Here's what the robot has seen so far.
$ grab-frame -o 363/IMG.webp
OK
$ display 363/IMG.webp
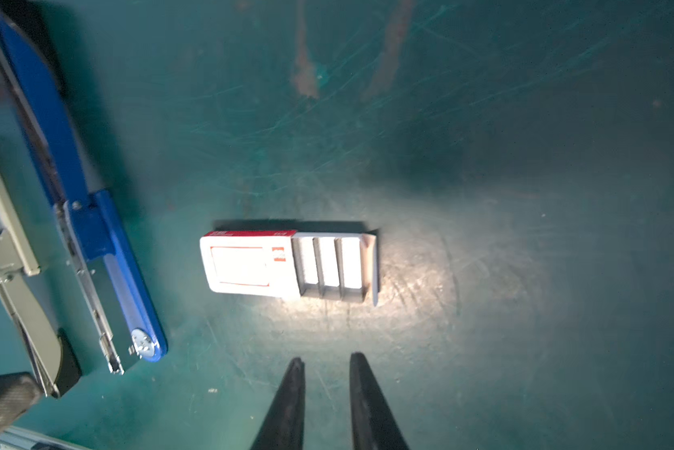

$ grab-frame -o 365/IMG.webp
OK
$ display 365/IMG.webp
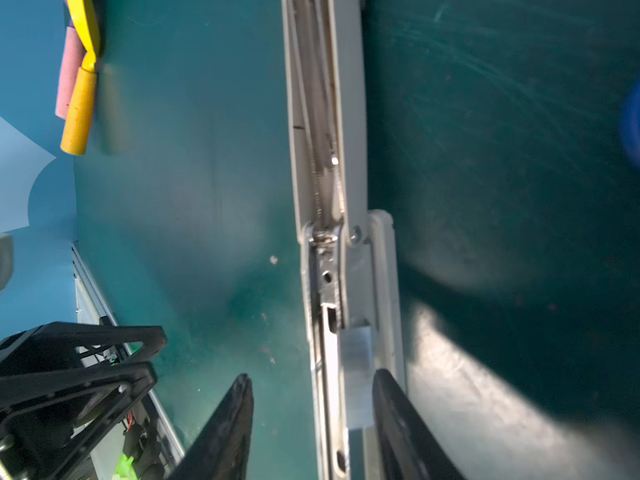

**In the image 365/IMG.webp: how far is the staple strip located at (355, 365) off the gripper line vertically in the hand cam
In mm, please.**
Nudge it 3 millimeters up.

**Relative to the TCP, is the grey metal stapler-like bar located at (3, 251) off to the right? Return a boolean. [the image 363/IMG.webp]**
false

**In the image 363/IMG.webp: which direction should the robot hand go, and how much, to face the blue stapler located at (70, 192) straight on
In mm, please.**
Slide 186 millimeters to the left and 9 millimeters up.

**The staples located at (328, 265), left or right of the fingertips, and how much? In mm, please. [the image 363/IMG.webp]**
5 millimeters to the right to line up with the staples located at (328, 265).

